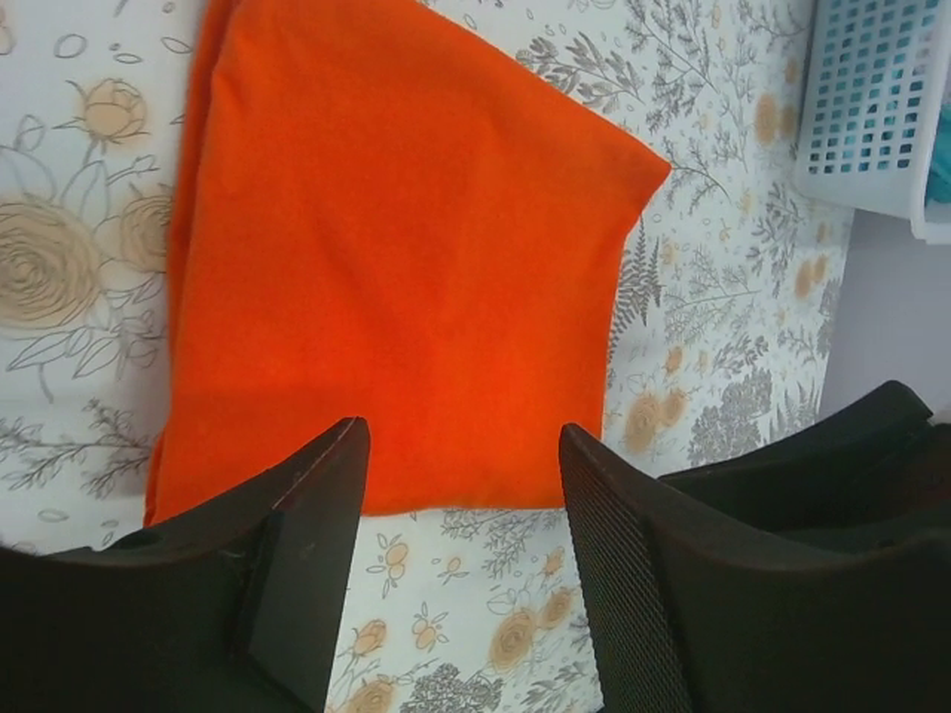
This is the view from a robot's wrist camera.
Tell me the distance from the viewpoint to the orange cloth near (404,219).
[A] 23 cm
[B] 15 cm
Answer: A
My fingers vs the orange cloth: how far apart, left to right?
[A] right: 2 cm
[B] left: 2 cm
Answer: B
